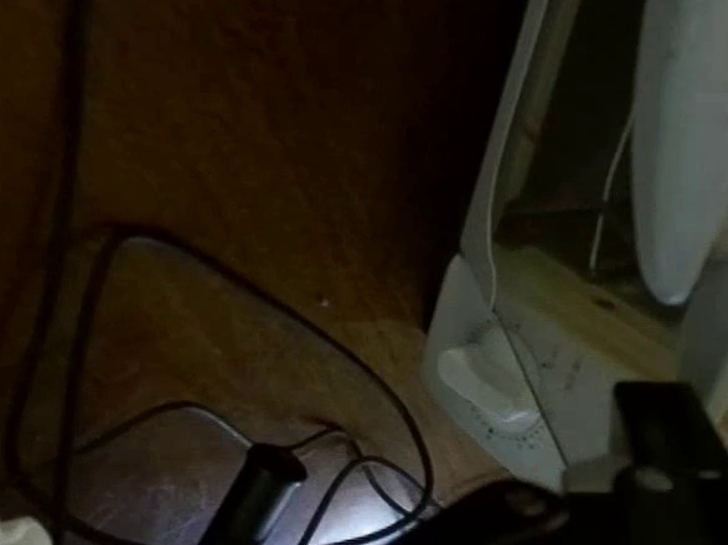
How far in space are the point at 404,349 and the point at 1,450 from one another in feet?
0.532

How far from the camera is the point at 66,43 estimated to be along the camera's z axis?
243 millimetres

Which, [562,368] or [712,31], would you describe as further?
[562,368]

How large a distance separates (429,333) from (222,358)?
0.263 ft

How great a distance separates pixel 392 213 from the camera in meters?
0.343

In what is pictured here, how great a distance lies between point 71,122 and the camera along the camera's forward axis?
0.831 ft

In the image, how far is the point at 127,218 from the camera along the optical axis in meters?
0.277

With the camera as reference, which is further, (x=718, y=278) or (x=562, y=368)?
(x=562, y=368)

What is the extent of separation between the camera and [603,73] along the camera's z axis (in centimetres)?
32.3

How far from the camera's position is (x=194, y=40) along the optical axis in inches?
10.37

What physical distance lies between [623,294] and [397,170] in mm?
93

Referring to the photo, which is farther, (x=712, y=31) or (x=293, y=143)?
(x=293, y=143)

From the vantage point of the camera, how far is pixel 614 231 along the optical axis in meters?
0.330

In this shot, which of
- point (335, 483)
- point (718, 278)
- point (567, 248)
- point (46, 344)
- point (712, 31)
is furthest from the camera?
point (335, 483)

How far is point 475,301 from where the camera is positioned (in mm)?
332

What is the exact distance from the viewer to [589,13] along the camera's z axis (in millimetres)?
305

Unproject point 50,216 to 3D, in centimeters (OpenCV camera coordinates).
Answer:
(-8.4, -1.5, 26.2)

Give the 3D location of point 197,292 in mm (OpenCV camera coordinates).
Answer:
(-53, 7, 306)

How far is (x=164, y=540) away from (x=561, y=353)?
6.62 inches

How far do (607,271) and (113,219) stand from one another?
6.44 inches

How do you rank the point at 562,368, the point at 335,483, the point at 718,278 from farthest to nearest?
the point at 335,483, the point at 562,368, the point at 718,278

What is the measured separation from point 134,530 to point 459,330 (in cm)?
14.0

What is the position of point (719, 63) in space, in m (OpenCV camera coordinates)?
(0.055, -0.032, 0.137)
